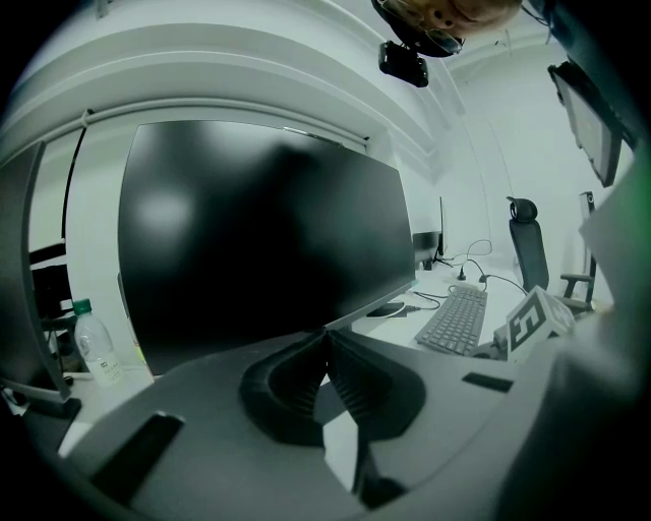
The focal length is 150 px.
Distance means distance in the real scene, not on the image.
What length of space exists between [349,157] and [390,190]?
0.130 meters

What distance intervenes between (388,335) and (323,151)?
0.428m

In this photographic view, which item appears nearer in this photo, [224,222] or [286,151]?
[224,222]

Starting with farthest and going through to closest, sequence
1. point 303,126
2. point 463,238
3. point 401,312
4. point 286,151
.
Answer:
1. point 463,238
2. point 303,126
3. point 401,312
4. point 286,151

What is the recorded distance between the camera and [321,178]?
0.705 ft

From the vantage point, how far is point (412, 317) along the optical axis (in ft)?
1.345

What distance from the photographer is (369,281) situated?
0.873 feet

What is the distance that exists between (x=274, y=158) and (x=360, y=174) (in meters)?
0.164

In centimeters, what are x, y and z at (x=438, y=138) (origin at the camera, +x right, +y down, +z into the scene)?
(132.9, -141.2, 129.2)

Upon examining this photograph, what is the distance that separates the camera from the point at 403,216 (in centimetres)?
34.9

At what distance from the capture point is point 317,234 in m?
0.208

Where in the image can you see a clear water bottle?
(93, 343)

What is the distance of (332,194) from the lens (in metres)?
0.225

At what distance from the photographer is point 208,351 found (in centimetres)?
12.4

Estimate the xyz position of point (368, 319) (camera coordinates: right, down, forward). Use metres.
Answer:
(0.134, 0.192, 0.456)

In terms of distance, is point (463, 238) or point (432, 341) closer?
point (432, 341)

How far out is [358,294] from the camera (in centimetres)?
24.9

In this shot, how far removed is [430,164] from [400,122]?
0.779 metres
